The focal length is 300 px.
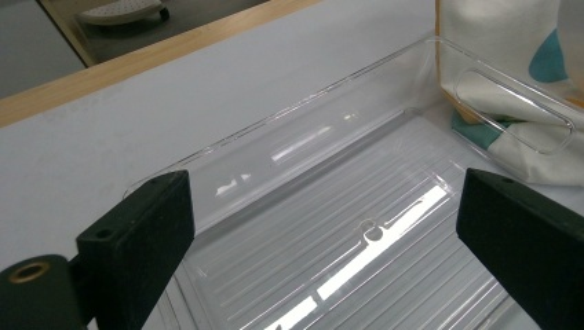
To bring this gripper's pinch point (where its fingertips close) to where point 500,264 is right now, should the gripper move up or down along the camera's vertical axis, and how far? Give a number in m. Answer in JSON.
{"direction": "down", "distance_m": 0.019}

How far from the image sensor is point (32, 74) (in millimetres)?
1142

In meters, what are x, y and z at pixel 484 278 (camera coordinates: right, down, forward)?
(0.128, 0.076, 0.198)

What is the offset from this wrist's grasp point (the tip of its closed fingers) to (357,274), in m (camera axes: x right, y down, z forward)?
(0.035, 0.068, 0.092)

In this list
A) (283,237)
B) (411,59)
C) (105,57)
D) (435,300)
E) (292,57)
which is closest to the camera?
(435,300)

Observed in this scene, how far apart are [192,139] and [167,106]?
64 mm

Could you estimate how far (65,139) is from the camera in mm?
307

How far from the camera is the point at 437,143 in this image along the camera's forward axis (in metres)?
0.269

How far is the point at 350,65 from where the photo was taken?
34.7 cm

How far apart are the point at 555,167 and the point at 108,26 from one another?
6.787ft

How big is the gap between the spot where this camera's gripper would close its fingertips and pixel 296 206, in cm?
12.9

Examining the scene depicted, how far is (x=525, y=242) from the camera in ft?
0.233

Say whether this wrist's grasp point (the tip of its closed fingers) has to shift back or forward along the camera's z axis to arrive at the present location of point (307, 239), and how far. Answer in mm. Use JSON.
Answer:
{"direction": "forward", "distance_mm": 109}

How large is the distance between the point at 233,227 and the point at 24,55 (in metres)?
1.350

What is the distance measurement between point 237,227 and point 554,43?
0.298 m

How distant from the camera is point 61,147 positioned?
0.300 m

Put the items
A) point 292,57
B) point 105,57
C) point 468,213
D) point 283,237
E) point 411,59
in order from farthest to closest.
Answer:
point 105,57 → point 292,57 → point 411,59 → point 283,237 → point 468,213

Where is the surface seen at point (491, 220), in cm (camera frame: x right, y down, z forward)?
(5.5, 1.5, 8.2)

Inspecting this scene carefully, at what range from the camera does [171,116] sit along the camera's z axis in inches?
12.45

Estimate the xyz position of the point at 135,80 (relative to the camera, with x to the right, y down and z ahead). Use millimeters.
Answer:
(-190, -103, 360)

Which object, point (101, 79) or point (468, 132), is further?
point (101, 79)

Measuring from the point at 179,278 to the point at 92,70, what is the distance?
0.339 meters

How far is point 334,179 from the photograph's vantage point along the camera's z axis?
253 mm

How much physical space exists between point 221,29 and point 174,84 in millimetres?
155

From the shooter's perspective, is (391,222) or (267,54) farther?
(267,54)

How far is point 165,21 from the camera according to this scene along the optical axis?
1680 mm

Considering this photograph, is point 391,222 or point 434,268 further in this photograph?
point 391,222
